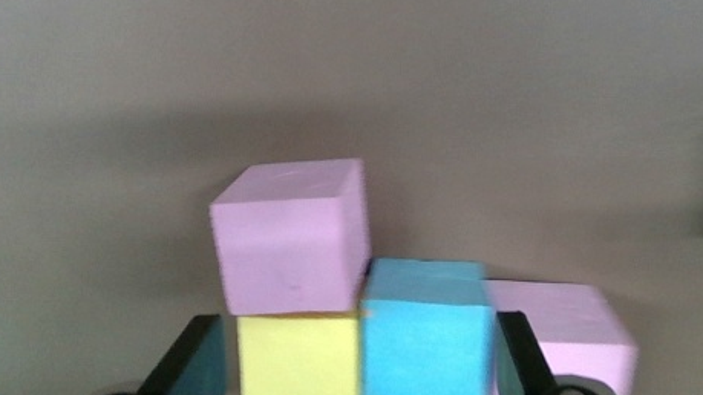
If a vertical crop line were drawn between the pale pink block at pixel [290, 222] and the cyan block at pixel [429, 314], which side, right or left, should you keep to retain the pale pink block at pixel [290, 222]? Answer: left
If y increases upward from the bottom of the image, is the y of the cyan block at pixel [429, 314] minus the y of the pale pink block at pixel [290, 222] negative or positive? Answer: negative
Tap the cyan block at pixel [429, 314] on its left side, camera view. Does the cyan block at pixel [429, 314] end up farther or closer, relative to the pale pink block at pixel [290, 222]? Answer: farther
